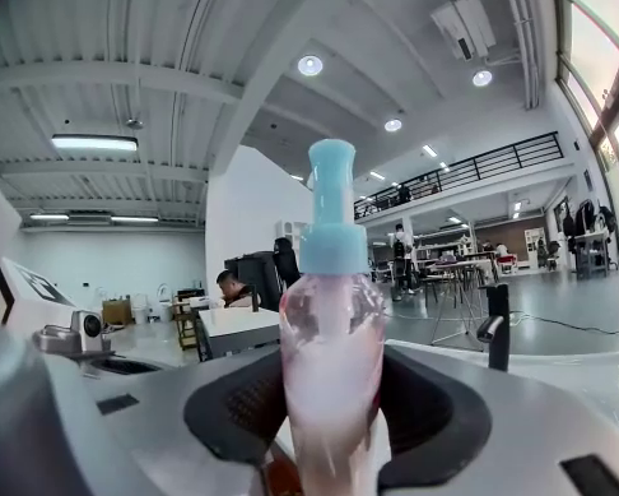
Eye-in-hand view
### At what distance from the camera does pixel (252, 277) appear? Measure in m. Leave out the unit.
2.63

### Is the camera more than 10 m away from pixel (278, 158)? Write 1 for yes and 0 for no.
0

### Could you estimate how far pixel (395, 318) is from the camera? Measure in m. Leave out the unit.
2.22

### Please compute the straight-line distance between pixel (252, 277) and pixel (398, 86). Measure in m. Leave out the unit.
6.47

